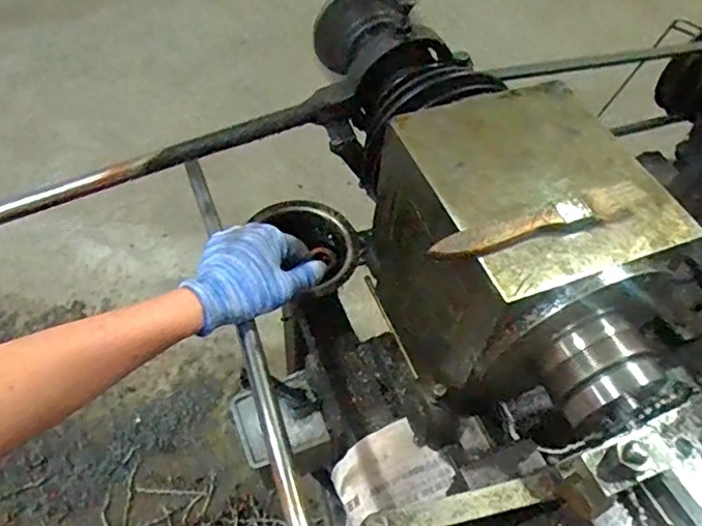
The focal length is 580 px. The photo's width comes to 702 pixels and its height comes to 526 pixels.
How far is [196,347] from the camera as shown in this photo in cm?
146.7

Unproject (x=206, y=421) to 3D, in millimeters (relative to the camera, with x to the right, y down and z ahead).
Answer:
(-334, 368, 1339)

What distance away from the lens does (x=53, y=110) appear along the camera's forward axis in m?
0.36

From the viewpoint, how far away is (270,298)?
0.48 metres

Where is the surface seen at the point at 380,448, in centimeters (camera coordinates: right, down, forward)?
(2.9, 18.4, 57.4)

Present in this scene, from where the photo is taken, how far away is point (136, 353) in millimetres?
420

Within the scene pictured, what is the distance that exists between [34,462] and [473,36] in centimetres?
139.1

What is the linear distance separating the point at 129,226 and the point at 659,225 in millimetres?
1425

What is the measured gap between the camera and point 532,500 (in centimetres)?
39.1

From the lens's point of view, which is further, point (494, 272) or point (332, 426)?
point (332, 426)

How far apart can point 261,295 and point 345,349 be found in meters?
0.21

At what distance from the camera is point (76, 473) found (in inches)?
48.95

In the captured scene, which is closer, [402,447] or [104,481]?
[402,447]

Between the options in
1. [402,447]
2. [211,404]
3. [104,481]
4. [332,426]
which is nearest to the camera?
[402,447]

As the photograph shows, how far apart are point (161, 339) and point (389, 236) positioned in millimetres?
206

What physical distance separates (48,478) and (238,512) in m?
0.41

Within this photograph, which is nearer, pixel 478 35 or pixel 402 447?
pixel 402 447

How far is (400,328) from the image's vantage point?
1.779 feet

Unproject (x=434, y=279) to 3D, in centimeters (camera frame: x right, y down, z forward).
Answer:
(6.4, 1.2, 44.4)

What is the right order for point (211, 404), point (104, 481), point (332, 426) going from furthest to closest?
point (211, 404)
point (104, 481)
point (332, 426)

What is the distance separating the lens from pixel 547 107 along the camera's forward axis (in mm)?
455

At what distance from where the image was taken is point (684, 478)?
38.4cm

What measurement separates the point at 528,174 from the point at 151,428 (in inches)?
45.68
